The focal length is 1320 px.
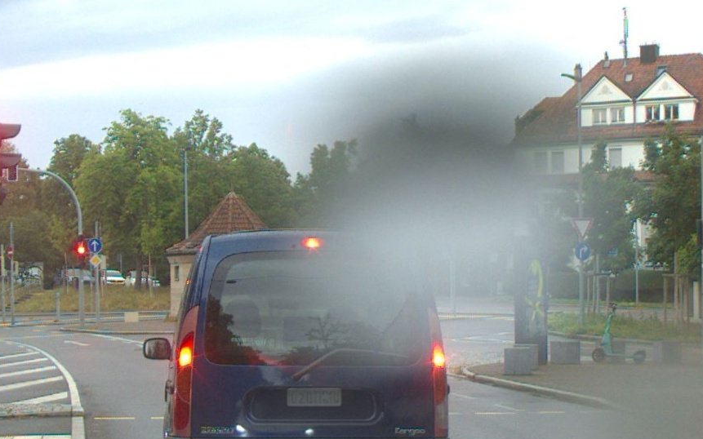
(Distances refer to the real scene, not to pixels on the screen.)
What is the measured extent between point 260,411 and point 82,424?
8225 millimetres

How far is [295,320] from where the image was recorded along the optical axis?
7126 mm

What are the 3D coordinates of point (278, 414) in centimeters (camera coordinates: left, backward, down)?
(39, -691, 98)

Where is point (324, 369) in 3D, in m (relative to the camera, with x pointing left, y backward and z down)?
(0.15, -6.94, 0.76)

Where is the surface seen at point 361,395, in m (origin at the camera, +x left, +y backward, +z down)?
(-0.05, -7.01, 0.90)

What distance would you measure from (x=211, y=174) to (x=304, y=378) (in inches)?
2867

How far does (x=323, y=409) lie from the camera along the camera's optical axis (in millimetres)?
6965

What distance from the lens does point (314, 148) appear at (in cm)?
7882

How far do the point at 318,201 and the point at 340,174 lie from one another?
2041 mm

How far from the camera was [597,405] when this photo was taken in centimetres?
1801

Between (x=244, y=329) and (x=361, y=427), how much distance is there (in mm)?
888

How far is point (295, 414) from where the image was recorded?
22.8 feet

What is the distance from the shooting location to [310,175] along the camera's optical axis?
3133 inches

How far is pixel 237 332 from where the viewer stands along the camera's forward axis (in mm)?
7116

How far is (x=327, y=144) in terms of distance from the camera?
3108 inches

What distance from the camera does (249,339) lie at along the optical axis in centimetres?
711
